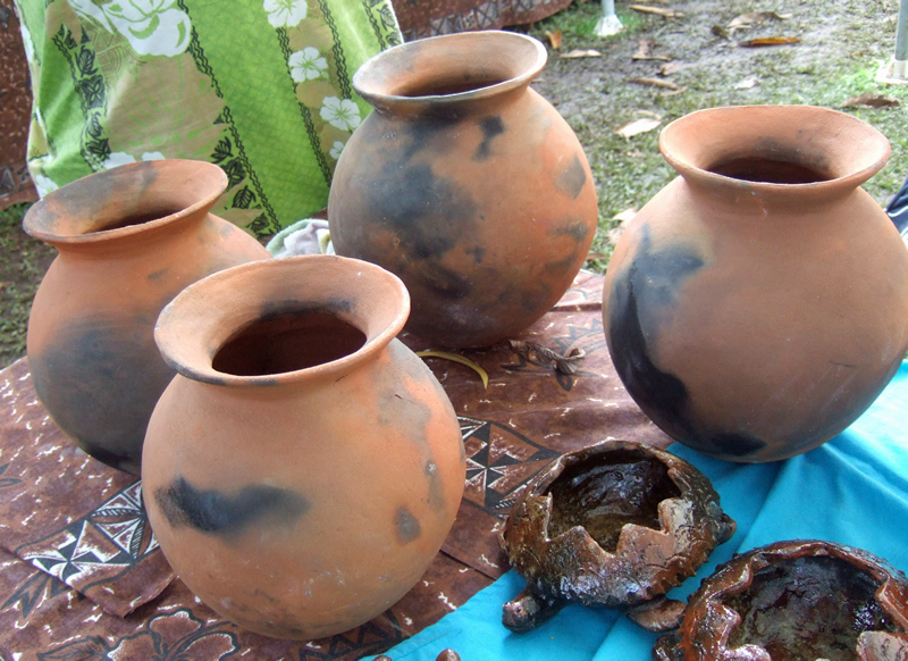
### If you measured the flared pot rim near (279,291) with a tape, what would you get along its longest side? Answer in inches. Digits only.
7.4

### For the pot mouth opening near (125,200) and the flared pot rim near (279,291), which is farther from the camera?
pot mouth opening

